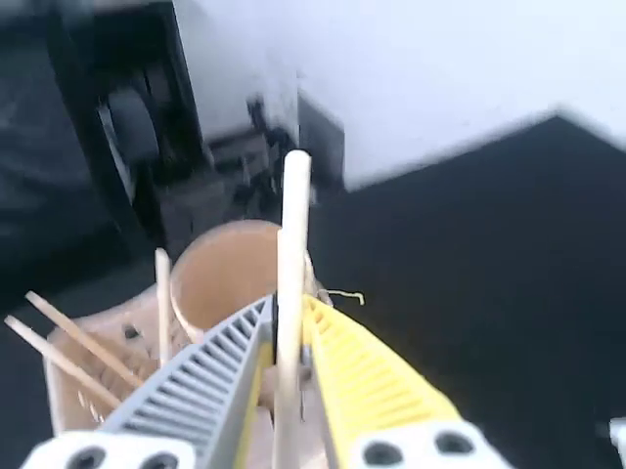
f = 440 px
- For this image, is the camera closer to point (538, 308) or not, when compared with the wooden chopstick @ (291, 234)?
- No
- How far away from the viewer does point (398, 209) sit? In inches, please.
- Roughly 21.6 in
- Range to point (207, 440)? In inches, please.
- Roughly 3.1 in
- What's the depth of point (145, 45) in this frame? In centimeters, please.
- Roughly 137.3 cm
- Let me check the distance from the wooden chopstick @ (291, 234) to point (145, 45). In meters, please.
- Roughly 1.455 m
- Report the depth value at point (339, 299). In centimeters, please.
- Roughly 45.2 cm
